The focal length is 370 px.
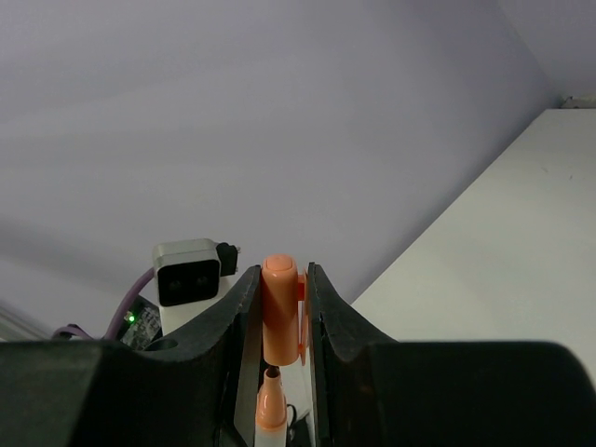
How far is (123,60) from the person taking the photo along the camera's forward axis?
1.918 ft

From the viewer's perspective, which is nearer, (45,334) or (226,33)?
(226,33)

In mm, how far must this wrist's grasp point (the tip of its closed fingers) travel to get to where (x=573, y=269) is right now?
443

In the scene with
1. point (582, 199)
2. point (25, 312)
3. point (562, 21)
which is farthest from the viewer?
point (25, 312)

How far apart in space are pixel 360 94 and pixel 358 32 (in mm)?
101

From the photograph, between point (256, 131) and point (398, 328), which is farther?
point (256, 131)

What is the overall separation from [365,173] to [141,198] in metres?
0.414

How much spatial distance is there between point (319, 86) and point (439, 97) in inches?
8.78

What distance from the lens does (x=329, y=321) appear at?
0.089m

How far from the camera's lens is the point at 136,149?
62.9 centimetres

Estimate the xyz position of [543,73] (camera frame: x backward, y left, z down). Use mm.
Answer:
(-680, -455, -286)

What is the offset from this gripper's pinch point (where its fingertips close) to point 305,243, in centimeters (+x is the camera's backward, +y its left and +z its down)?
(-57.6, -1.7, 1.5)

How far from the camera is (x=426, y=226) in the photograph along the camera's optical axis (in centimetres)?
74.7

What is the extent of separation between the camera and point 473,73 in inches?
26.23

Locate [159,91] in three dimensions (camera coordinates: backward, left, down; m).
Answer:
(-0.607, 0.233, -0.223)

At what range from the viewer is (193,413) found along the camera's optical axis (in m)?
0.036

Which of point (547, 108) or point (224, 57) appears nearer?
point (224, 57)

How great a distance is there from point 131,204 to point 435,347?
700mm

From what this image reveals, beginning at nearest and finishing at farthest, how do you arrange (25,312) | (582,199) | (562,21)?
(582,199), (562,21), (25,312)

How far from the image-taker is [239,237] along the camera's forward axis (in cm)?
70.3

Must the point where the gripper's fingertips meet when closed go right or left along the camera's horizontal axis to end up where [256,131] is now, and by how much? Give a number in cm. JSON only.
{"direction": "left", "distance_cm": 7.1}

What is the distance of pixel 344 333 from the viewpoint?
8.1cm

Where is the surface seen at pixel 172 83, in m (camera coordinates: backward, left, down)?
(-0.607, 0.211, -0.237)

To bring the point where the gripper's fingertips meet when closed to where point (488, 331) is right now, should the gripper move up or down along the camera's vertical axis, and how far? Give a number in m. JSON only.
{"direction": "down", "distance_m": 0.116}

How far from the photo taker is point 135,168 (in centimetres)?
63.9

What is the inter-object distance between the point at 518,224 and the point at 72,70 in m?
0.735

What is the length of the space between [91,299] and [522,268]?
2.424 ft
